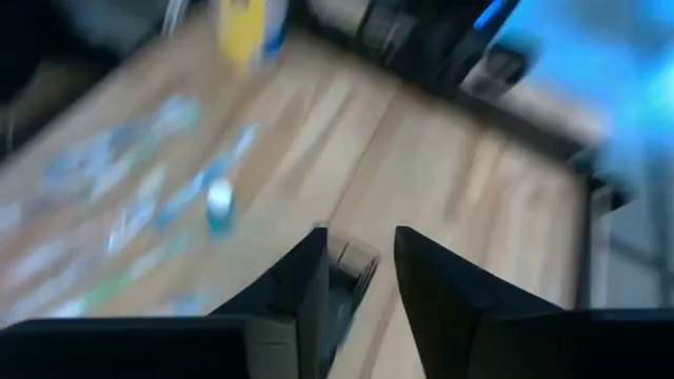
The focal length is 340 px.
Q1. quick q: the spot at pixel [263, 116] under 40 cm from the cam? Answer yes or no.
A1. No.

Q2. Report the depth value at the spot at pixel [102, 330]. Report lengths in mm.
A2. 34

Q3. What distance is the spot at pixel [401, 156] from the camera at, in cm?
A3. 54.2

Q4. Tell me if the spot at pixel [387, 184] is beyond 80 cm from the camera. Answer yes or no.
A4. No.

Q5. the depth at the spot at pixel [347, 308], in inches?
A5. 16.4

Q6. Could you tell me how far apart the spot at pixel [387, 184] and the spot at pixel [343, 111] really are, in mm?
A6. 146

